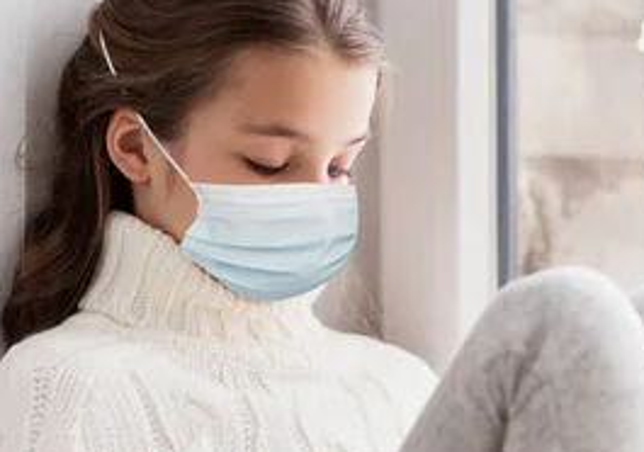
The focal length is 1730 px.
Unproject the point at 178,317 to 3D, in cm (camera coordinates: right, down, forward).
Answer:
(-12, 8, 144)

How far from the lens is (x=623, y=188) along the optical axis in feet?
5.56

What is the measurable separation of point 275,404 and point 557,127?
0.49 metres

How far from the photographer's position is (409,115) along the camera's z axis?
178cm

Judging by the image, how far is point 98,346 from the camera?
4.46 feet

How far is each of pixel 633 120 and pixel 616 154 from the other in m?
0.04

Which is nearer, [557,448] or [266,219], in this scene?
[557,448]

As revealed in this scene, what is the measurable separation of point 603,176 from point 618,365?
713mm

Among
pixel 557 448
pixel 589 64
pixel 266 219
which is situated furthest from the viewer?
pixel 589 64

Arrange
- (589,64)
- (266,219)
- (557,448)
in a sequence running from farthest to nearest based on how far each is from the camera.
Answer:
(589,64)
(266,219)
(557,448)

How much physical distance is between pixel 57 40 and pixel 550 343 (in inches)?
26.6

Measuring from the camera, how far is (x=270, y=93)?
57.0 inches

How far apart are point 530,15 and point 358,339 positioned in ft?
1.28

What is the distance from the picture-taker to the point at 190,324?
1.44m

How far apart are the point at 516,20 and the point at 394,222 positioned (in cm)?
24

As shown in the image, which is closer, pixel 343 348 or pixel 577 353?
pixel 577 353

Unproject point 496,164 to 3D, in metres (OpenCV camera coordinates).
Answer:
(0.18, -0.06, 1.77)

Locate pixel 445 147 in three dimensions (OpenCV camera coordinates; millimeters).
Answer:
(125, -79, 1749)

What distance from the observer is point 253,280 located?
1.43 metres

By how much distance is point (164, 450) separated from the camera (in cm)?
132

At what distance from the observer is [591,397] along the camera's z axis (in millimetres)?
998

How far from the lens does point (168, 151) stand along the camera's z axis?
1462 mm

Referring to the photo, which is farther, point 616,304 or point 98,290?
point 98,290
